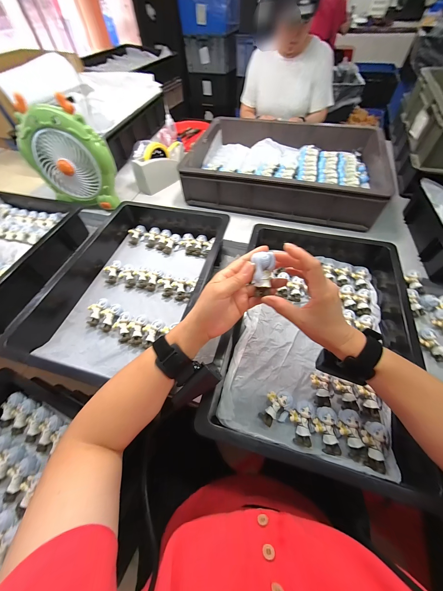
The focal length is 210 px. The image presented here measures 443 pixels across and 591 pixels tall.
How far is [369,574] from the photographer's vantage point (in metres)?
0.170

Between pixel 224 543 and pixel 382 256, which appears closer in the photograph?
pixel 224 543

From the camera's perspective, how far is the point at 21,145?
547 millimetres

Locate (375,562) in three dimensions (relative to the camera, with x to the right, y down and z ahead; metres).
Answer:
(0.127, 0.219, 0.176)

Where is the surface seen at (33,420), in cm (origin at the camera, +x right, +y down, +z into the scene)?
(-37.1, 24.6, 42.2)

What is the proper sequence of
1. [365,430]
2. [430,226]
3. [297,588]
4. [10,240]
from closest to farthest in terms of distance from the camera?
[297,588]
[365,430]
[430,226]
[10,240]

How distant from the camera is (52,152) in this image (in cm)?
56.3

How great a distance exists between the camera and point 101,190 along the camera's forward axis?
61.9 cm

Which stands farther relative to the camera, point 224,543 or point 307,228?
point 307,228

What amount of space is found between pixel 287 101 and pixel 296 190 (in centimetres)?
60.3

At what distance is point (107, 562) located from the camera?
0.169 metres

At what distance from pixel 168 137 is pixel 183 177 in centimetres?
34.6

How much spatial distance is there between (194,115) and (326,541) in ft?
7.829

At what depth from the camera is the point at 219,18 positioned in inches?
53.22

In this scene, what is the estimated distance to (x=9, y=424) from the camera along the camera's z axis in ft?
1.444

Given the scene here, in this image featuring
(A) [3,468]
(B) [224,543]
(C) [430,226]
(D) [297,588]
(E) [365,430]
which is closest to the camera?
(D) [297,588]

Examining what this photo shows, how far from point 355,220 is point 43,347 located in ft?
2.478

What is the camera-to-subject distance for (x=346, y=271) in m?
0.484

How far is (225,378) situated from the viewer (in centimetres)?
38.0

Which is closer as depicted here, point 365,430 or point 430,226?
point 365,430

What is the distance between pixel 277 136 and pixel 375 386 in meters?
0.841

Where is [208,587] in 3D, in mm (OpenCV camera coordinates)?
(-11, 241, 177)

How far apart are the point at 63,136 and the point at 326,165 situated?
0.723 meters
